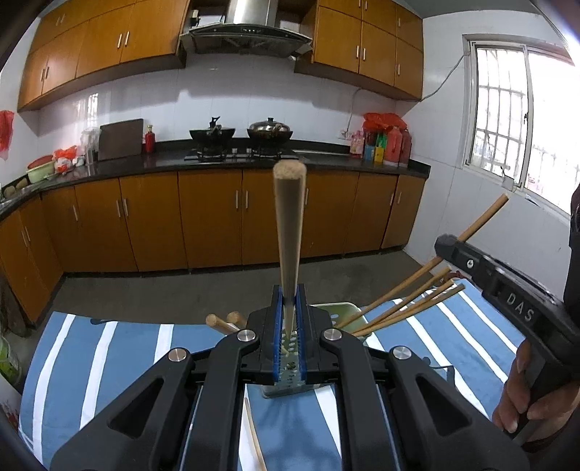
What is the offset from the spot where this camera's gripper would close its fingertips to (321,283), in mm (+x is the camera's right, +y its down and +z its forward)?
(225, 300, 1390)

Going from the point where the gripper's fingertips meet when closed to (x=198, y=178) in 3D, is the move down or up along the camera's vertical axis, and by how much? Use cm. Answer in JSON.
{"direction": "up", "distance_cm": 35.7}

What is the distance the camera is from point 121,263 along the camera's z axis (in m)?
1.216

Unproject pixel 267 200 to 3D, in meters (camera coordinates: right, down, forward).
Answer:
(-0.133, -0.213, 1.363)

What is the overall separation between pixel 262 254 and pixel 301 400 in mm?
1288

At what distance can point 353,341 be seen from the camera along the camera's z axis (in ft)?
0.236

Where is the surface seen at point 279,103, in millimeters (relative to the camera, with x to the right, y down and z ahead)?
(-82, -1072, 1590)

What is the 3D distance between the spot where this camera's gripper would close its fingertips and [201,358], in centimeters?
7.0

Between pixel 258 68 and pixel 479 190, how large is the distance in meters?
1.942

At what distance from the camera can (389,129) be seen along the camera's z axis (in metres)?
1.661

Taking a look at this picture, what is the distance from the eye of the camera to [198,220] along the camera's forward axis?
1.280m

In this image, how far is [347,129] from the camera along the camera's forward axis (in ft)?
6.091

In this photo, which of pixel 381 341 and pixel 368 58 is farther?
pixel 368 58

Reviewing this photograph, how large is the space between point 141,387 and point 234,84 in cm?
187.3

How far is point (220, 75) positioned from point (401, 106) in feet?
5.678

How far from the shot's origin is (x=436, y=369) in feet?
1.016

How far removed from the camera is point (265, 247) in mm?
1521

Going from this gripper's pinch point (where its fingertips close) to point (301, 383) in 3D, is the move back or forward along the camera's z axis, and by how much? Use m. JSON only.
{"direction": "forward", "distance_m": 0.142}

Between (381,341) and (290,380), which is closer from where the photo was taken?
(290,380)

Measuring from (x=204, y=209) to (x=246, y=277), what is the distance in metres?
0.546

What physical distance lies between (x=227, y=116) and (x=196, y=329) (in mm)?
1625

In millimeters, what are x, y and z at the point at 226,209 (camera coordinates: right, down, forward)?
(-377, -155, 1309)

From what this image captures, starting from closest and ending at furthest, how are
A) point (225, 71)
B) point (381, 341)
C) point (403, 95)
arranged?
point (381, 341) → point (225, 71) → point (403, 95)

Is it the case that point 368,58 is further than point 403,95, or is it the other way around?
point 403,95

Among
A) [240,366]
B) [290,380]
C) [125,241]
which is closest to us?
[240,366]

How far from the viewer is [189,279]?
140.1 centimetres

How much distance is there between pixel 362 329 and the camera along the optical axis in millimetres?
235
